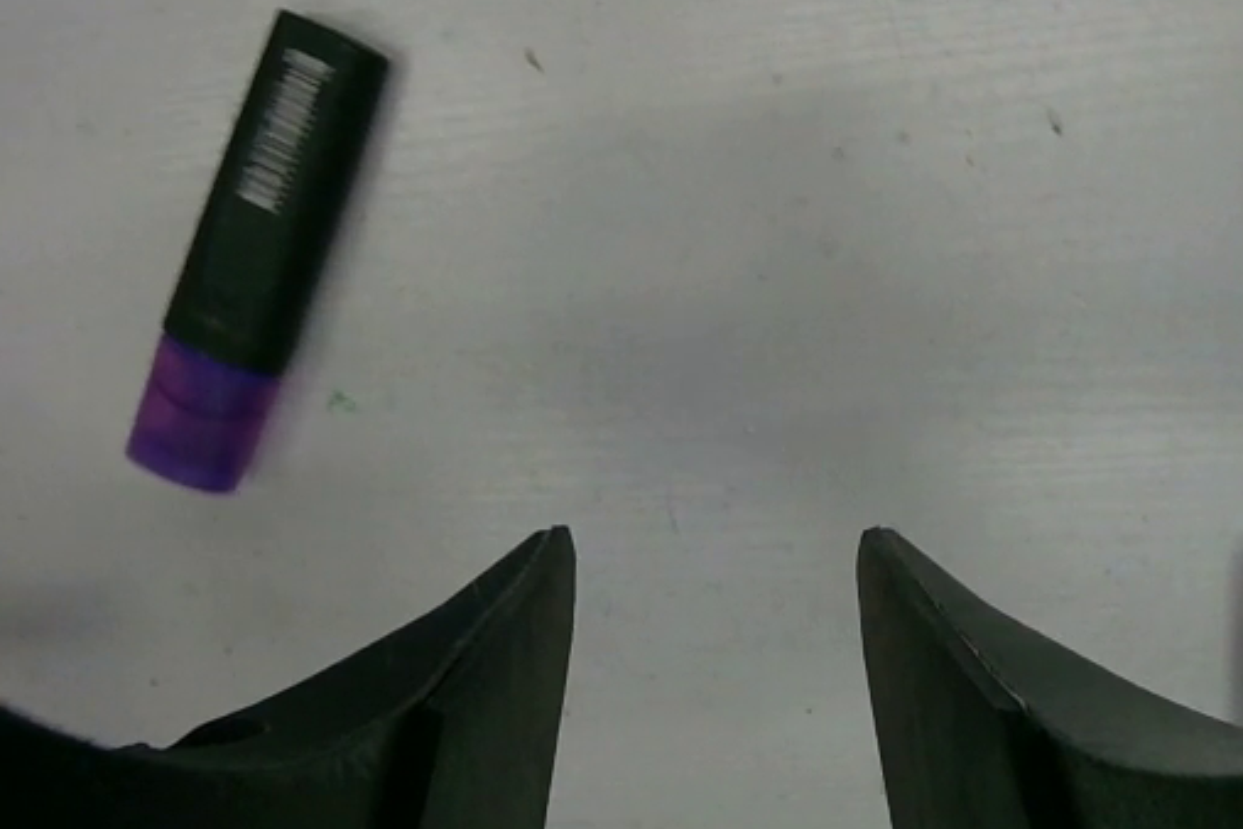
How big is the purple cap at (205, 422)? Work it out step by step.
Actual size ≈ 2.5 cm
Edges: (143, 399), (256, 441)
Size in the image = √((256 - 143)² + (441 - 399)²) = 121 px
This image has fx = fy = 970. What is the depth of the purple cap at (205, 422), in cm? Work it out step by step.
Depth = focal length · actual size / size in the image = 970 · 2.5 / 121 = 20.0 cm
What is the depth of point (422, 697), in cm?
8.3
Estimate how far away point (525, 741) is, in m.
0.112
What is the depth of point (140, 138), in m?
0.209
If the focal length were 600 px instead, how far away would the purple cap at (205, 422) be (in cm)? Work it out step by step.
Depth = focal length · actual size / size in the image = 600 · 2.5 / 121 = 12.4 cm
